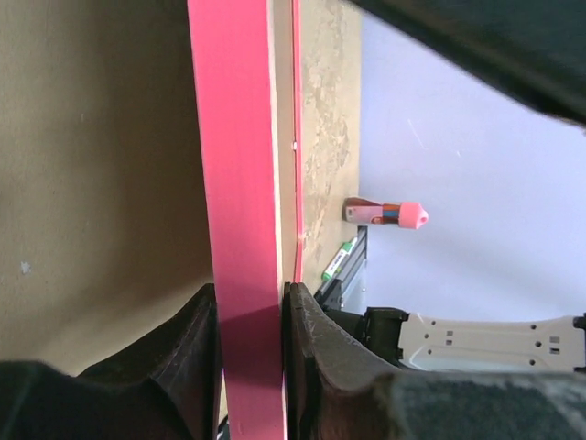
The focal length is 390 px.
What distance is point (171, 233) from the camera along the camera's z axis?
0.275 metres

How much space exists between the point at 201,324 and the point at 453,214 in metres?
0.723

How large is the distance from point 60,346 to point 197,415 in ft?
0.519

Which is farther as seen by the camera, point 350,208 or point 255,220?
point 350,208

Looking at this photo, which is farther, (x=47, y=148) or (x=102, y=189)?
(x=102, y=189)

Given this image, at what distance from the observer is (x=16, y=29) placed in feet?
0.544

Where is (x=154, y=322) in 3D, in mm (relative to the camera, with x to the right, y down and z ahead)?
(-96, 71, 267)

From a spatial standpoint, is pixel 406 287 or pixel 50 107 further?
pixel 406 287

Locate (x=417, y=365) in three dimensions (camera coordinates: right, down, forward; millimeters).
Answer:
(149, 174, 474)

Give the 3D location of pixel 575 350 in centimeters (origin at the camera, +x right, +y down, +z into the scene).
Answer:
(25.3, 11.7, 35.8)

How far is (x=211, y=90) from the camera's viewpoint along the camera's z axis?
0.099 meters

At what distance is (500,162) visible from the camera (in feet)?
2.242

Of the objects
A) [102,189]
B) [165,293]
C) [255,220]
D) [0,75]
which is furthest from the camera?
[165,293]

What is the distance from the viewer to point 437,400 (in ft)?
0.104

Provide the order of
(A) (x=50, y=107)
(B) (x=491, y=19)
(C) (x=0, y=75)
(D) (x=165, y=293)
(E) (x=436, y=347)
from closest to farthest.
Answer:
(B) (x=491, y=19)
(C) (x=0, y=75)
(A) (x=50, y=107)
(D) (x=165, y=293)
(E) (x=436, y=347)

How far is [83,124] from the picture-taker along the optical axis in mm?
201

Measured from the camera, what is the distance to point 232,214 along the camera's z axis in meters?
0.109

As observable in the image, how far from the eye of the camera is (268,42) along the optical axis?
0.096 meters

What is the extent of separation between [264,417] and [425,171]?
679mm

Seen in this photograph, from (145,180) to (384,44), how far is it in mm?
577

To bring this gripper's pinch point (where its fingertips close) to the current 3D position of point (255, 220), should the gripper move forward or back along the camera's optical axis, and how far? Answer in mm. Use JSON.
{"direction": "back", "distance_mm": 38}

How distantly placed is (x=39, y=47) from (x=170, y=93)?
9.0 centimetres

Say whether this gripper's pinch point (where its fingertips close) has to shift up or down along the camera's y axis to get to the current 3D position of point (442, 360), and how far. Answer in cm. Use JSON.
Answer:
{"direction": "down", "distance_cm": 13.5}

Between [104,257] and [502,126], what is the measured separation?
2.154 ft

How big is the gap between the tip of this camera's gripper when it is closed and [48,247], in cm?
11.8

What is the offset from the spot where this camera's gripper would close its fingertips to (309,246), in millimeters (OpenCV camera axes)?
(35, 9, 393)

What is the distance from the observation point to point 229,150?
0.104m
